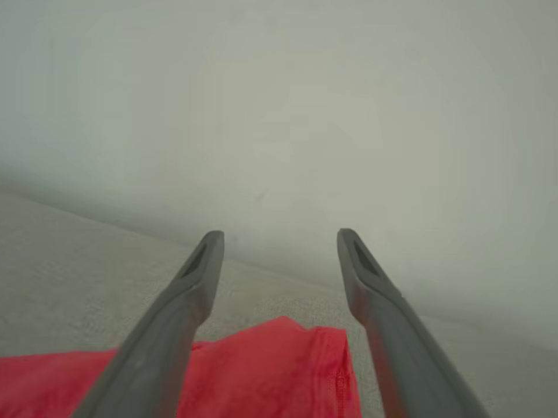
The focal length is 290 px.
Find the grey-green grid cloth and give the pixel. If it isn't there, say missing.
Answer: missing
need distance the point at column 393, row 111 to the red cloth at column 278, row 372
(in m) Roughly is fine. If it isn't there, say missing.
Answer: 0.25 m
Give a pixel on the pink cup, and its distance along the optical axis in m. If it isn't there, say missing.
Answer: missing
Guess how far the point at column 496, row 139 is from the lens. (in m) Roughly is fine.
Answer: 0.27 m
